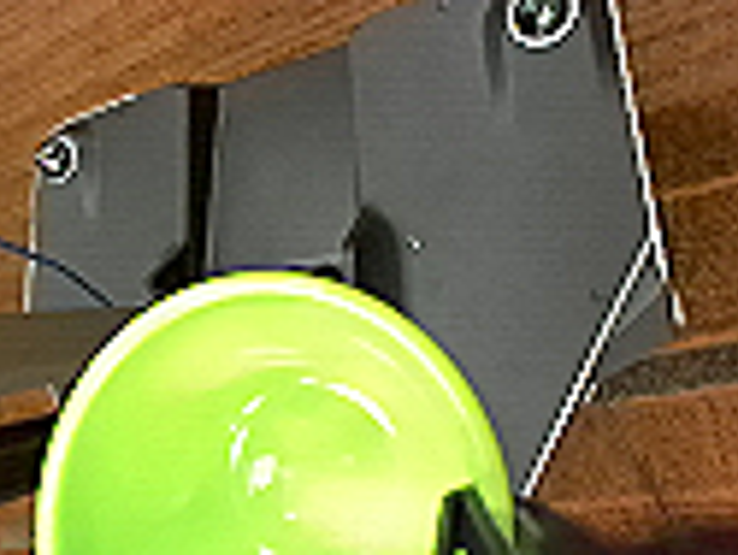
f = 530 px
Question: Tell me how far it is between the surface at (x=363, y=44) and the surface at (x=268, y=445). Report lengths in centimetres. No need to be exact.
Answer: 43 centimetres.

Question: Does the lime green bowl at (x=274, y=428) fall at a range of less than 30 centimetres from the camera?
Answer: Yes.

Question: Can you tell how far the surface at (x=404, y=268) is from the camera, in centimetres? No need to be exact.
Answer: 44 centimetres.

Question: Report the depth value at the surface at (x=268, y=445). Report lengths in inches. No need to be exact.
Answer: 6 inches.

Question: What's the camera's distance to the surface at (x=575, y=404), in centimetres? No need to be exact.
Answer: 38 centimetres.

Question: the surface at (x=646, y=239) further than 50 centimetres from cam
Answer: No.

